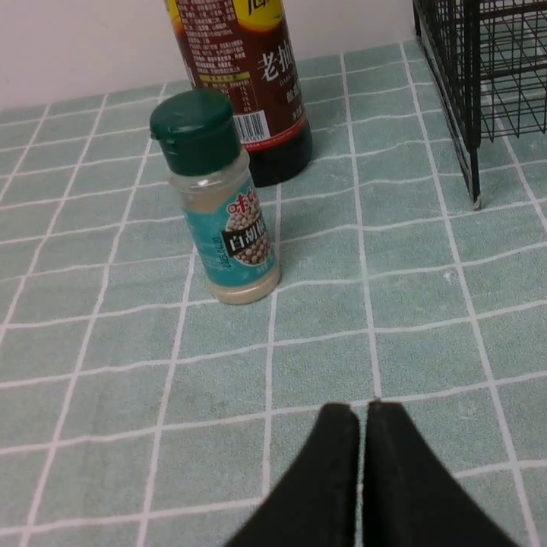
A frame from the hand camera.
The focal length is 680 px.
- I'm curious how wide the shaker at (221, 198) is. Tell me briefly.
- Close to 1.3 in.
